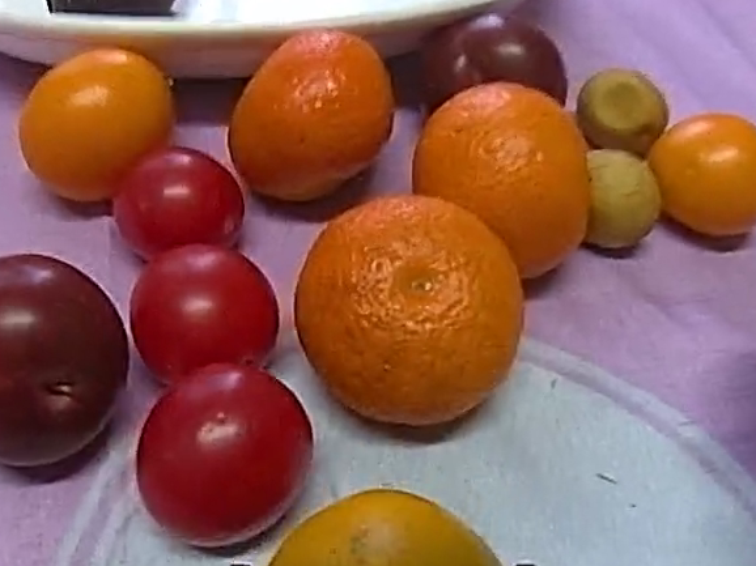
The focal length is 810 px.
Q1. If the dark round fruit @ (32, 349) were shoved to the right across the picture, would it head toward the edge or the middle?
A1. the middle

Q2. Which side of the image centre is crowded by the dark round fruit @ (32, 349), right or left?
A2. left

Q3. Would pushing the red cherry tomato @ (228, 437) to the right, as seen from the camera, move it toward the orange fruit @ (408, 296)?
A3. yes

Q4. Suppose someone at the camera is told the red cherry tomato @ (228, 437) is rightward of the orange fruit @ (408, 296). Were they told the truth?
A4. no

